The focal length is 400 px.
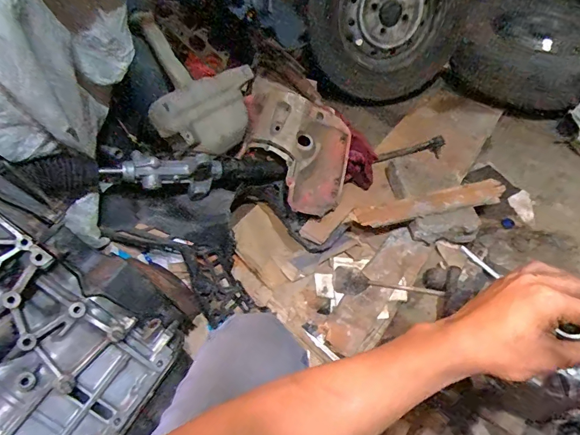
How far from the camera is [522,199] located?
1182mm

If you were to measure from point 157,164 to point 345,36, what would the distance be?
763 mm

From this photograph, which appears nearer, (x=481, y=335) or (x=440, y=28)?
(x=481, y=335)

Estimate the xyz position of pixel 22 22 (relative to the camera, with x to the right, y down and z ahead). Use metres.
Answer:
(-0.363, -0.265, 0.530)

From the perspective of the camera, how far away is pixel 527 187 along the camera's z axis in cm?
119.1

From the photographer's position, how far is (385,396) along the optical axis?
12.32 inches

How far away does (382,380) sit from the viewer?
324 millimetres

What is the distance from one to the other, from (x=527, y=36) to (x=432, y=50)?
0.330 m

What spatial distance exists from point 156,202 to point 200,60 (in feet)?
1.308

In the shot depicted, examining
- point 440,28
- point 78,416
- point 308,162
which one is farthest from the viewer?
point 440,28

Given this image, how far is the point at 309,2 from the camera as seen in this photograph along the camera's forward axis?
1177mm

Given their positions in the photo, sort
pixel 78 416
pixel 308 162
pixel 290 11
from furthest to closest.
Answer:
1. pixel 290 11
2. pixel 308 162
3. pixel 78 416

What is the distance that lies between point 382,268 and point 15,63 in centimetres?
82.2

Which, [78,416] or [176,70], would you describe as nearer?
[78,416]

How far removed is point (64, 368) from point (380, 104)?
47.63 inches

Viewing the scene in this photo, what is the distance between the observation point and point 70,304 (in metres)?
0.569

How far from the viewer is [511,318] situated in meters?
0.324

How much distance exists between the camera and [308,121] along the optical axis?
1.021m

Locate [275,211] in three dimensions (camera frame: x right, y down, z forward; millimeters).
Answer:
(-38, -15, 1028)

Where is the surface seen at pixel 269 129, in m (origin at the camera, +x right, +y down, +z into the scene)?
(-0.054, -0.224, 1.017)

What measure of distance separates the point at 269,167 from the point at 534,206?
0.771 metres

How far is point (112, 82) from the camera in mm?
791

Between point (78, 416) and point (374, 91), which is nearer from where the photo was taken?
point (78, 416)
